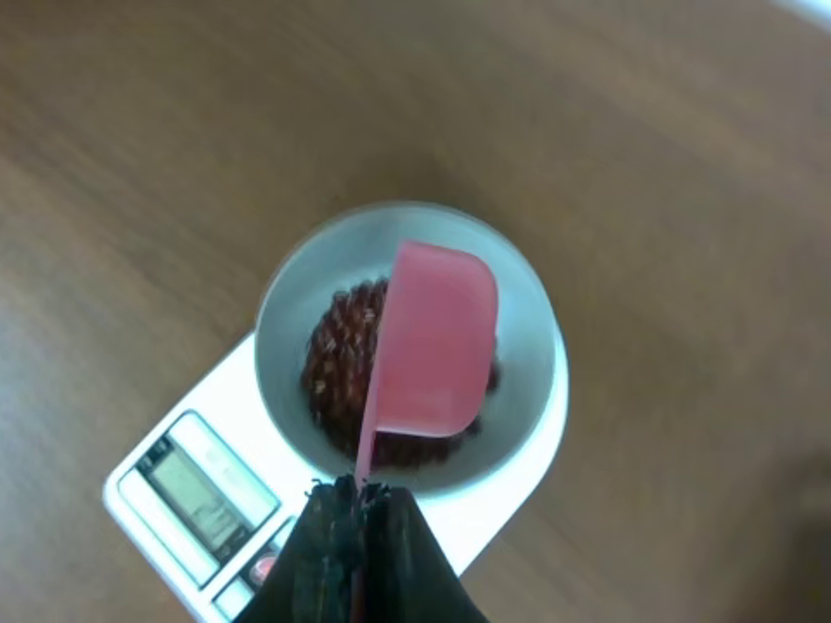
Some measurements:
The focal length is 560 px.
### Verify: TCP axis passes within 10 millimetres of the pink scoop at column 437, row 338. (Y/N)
N

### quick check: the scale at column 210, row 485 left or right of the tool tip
left

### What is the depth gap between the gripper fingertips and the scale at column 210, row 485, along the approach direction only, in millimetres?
140 millimetres

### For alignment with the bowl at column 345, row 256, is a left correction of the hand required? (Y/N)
Y

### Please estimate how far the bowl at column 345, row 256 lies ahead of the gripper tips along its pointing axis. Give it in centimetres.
17.0 centimetres

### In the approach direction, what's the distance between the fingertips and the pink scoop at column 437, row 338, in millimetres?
29 millimetres

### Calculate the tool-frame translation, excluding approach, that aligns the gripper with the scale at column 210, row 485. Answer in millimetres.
80 millimetres left, then 119 millimetres down

